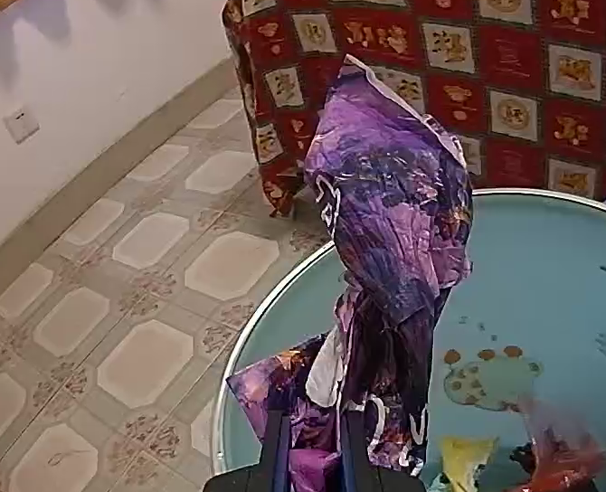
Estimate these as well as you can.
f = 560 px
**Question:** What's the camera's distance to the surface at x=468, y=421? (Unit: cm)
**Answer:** 37.6 cm.

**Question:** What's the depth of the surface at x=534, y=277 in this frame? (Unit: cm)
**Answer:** 29.1 cm.

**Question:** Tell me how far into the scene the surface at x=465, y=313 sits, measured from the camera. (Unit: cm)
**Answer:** 32.6 cm.

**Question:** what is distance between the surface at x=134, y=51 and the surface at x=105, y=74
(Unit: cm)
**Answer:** 13.1 cm.

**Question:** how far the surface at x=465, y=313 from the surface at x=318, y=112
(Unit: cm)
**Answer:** 77.7 cm.

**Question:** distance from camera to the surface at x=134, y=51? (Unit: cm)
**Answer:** 167.3 cm.

